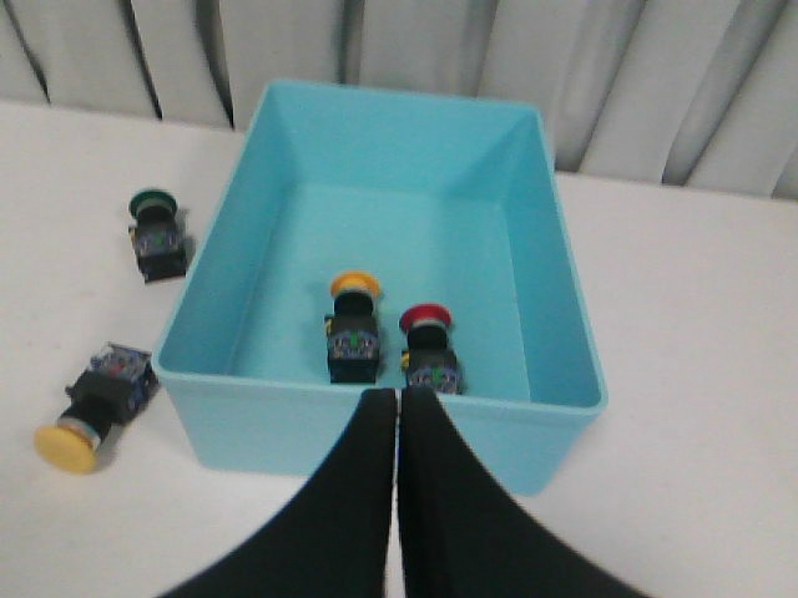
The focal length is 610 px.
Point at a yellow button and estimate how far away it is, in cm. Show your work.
Position in the image: (59, 445)
Opposite edges: (35, 433), (95, 463)
Size in pixels = √((95 − 35)² + (463 − 433)²) = 67 px
Actual size ≈ 3.8 cm
Depth = focal length × actual size ÷ size in pixels = 610 × 3.8 ÷ 67 = 34.6 cm
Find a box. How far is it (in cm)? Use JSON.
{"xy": [425, 192], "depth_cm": 59.8}
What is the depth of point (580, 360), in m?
0.355
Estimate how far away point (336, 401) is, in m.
0.325
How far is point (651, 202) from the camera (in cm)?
63.4
